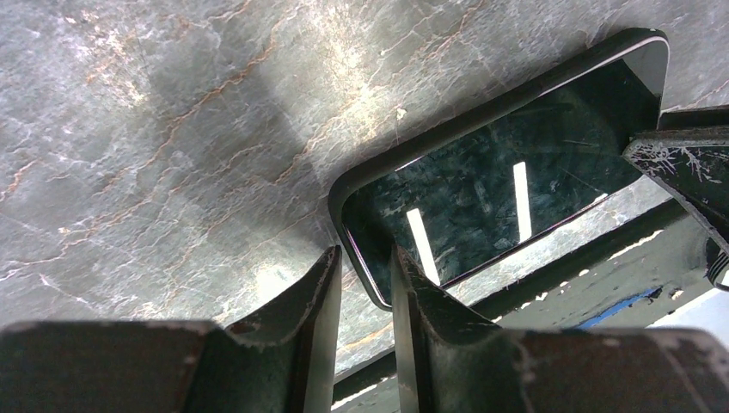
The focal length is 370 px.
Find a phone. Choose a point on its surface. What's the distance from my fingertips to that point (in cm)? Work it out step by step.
Where the fingertips would meet: at (366, 254), depth ≈ 14.9 cm
Phone: at (467, 193), depth ≈ 14.9 cm
Ahead = object depth - fingertip depth = 14.9 - 14.9 = 0.0 cm
Right of the fingertips ≈ 4.1 cm
Down from the fingertips ≈ -2.4 cm
Straight-line distance = sqrt(ahead^2 + right^2 + down^2) = sqrt(0.0^2 + 4.1^2 + (-2.4)^2) = 4.8 cm
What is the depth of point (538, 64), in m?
0.14
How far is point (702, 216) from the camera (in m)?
0.15
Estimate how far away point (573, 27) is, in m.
0.14
